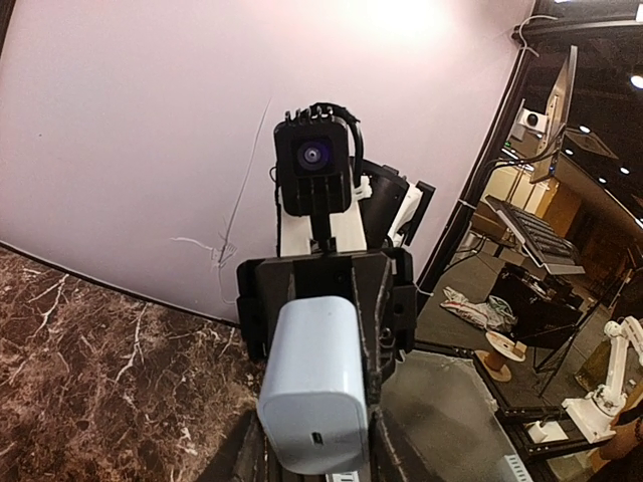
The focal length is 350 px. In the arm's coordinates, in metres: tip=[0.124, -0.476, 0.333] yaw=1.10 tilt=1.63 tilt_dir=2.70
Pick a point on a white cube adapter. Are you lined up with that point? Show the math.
White cube adapter: pixel (311, 407)
Where the gripper would land, going straight down: (321, 424)
Gap right in the picture ≈ -0.009 m
Gap up in the picture ≈ -0.009 m (measured in the arm's xy plane; from this camera angle, the point appears above the landing spot)
Picture right, in the arm's axes = (cos(yaw), sin(yaw)) = (cos(1.10), sin(1.10)) = (0.454, 0.891)
Picture up, in the arm's axes = (-sin(yaw), cos(yaw)) = (-0.891, 0.454)
Move = gap right × picture right + gap up × picture up = -0.009 × (0.454, 0.891) + (-0.009) × (-0.891, 0.454) = (0.004, -0.012) m
Target = tip + move = (0.124, -0.476) + (0.004, -0.012) = (0.128, -0.488) m
Length of the move = √(0.004² + (-0.012)²) = 0.013 m
Lined up (within 0.02 m)? 0.013 < 0.02, so yes
